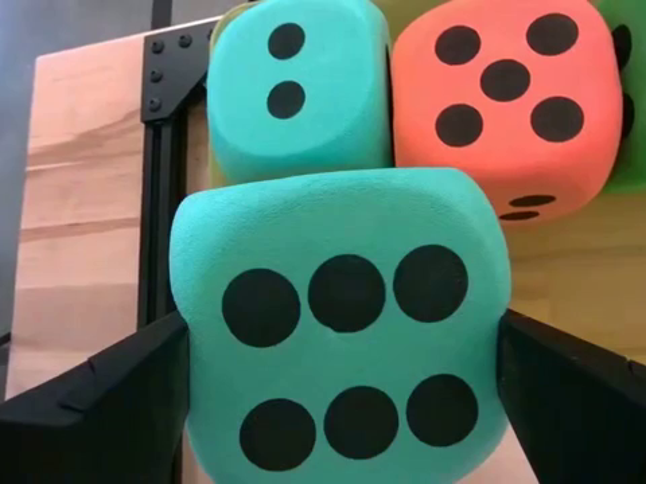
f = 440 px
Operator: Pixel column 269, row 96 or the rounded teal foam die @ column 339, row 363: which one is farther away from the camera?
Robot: Pixel column 269, row 96 is deeper.
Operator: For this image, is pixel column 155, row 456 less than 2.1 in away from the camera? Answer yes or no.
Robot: No.
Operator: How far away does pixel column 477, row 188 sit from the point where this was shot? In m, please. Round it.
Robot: Pixel column 477, row 188 sits about 0.10 m away.
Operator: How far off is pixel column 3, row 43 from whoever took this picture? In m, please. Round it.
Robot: 1.51 m, roughly.
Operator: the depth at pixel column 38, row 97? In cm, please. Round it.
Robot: It's 32 cm away.
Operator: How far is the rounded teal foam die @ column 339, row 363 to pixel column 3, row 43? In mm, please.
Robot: About 1972 mm.
